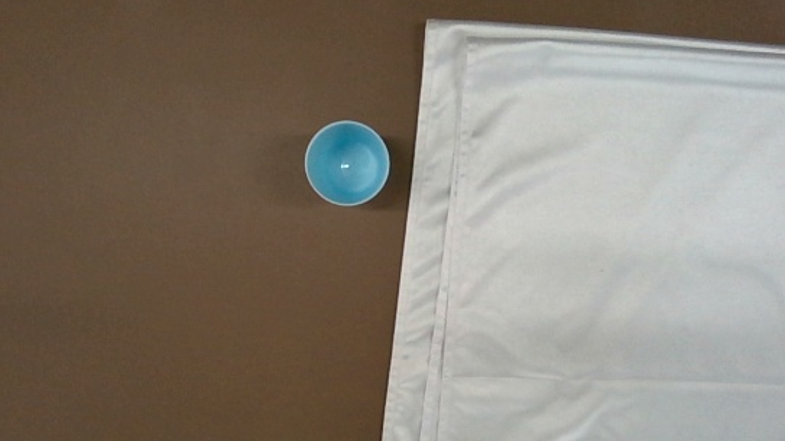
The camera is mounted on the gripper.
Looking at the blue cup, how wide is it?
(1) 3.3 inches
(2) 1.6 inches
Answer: 1
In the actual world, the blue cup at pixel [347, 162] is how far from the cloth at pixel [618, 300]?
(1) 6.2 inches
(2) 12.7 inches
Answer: 2
